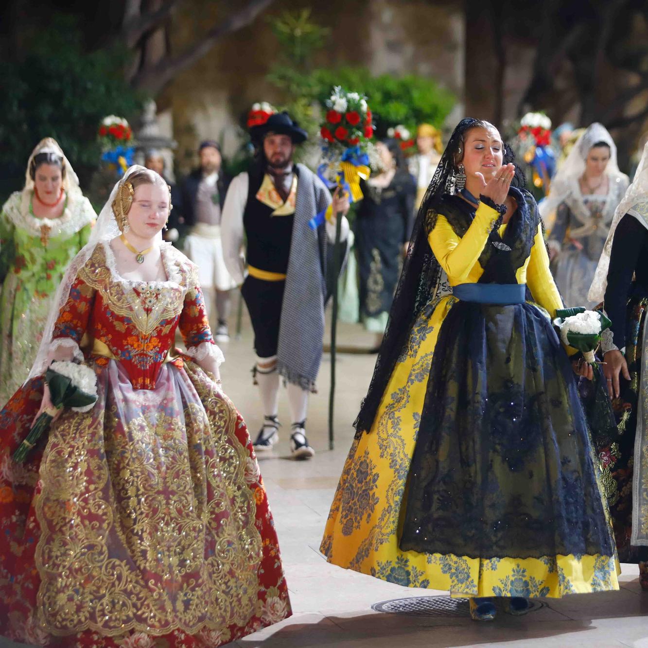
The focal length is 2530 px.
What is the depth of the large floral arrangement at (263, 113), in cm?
1525.8
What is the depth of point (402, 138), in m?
24.62
